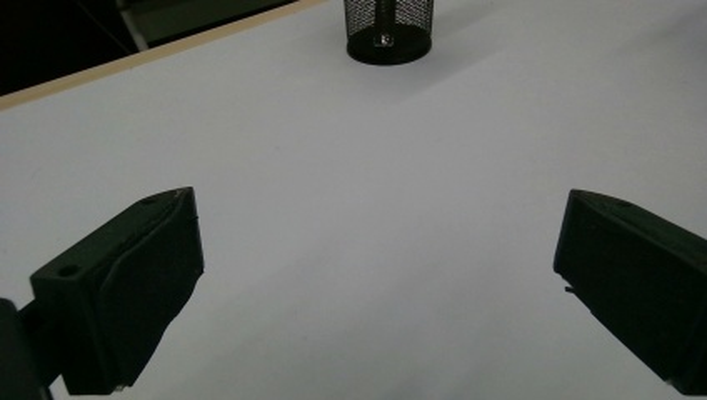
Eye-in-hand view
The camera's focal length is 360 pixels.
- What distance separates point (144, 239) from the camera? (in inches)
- 2.8 inches.
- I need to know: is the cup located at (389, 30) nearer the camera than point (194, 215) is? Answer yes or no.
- No.
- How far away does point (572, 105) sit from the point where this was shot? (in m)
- 0.268 meters.
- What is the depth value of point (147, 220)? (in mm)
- 75 millimeters.
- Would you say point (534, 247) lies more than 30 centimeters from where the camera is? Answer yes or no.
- No.
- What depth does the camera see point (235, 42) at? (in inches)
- 15.7 inches.
